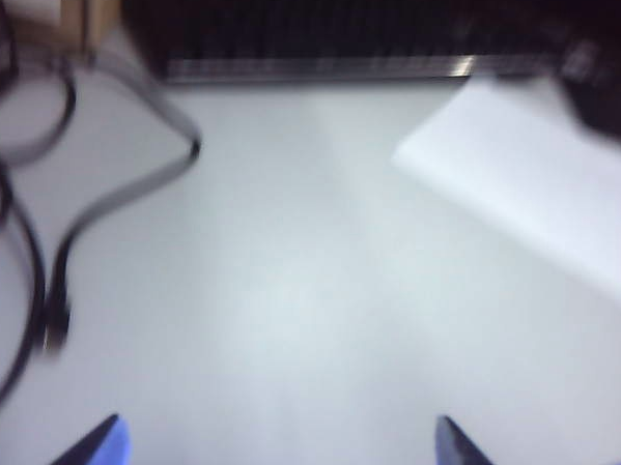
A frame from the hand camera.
<question>Estimate how far from the lens point <32, 300> is. Give it in cm.</question>
<answer>About 20.9 centimeters from the camera.</answer>
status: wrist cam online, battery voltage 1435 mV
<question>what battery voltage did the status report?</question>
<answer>1435 mV</answer>
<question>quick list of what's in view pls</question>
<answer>dark cables, white sheet, pale surface, gripper tips</answer>
<question>The paper near <534, 186> or point <269, 447>: which one is farther away from the camera?</question>
<answer>The paper near <534, 186> is further away.</answer>
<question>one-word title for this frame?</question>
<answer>Workspace</answer>
<question>Estimate depth: point <448, 370>. Give it in cm.</question>
<answer>23.6 centimeters.</answer>
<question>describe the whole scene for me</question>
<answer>A blurry view of a pale, mostly empty surface with dark cables on the left and a white sheet on the right. A long dark object runs along the top edge. Two gripper tips poke in at the bottom.</answer>
<question>how about point <264, 456>, is it farther than 30 centimeters from the camera</question>
<answer>no</answer>
